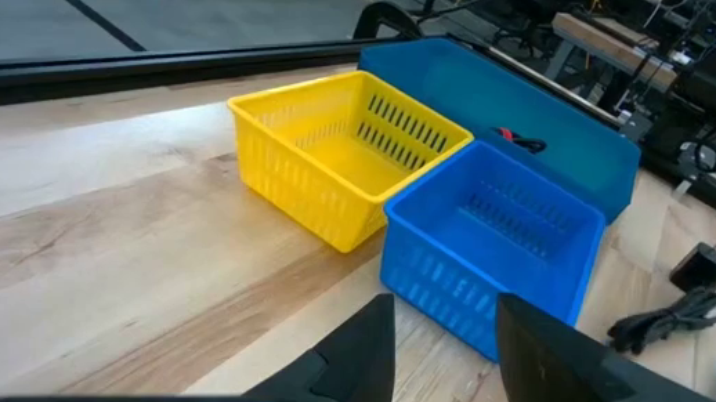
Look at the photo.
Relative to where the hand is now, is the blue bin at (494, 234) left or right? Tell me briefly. Right, I think.
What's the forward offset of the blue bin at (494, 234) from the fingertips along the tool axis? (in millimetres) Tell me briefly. 240 mm or so.
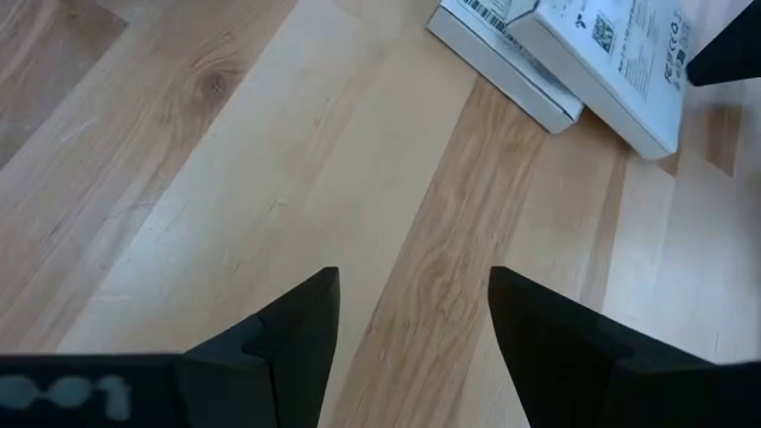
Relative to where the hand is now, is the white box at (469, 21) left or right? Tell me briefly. Right, I think.
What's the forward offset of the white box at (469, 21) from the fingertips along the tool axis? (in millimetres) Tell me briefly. 94 mm or so.
